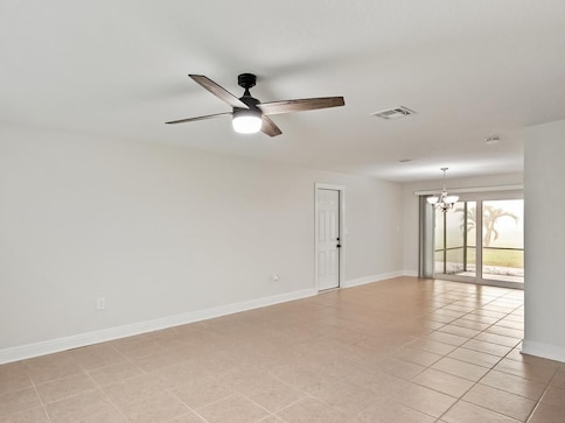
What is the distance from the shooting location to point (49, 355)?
3537mm

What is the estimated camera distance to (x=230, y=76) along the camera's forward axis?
96.7 inches

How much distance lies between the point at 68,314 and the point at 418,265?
7837 millimetres

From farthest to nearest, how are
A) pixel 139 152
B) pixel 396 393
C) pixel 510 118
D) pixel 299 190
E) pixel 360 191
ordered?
pixel 360 191, pixel 299 190, pixel 139 152, pixel 510 118, pixel 396 393

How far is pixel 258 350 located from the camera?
389 centimetres

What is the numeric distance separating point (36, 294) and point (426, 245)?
8232mm

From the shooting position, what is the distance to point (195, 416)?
254cm

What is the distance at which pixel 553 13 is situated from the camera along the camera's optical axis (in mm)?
1870

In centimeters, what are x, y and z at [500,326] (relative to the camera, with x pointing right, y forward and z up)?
(287, 506, -154)

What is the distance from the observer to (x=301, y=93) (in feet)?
9.31

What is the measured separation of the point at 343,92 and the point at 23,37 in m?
2.15

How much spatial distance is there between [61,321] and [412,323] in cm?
439

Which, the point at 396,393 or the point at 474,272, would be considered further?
the point at 474,272

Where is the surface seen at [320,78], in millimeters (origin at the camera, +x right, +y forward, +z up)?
(259, 2573, 939)

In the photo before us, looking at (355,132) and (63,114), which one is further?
(355,132)

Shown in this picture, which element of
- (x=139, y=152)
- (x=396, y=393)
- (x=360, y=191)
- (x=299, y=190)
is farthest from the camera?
(x=360, y=191)

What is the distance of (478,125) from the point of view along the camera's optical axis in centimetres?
392

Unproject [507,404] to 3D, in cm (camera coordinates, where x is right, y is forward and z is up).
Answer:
(169, 289, -147)

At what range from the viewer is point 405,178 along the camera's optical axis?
8.55 meters

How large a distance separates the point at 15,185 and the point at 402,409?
13.3 ft

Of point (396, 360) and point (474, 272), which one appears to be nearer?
point (396, 360)

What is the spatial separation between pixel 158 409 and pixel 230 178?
134 inches

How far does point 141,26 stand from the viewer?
5.95ft
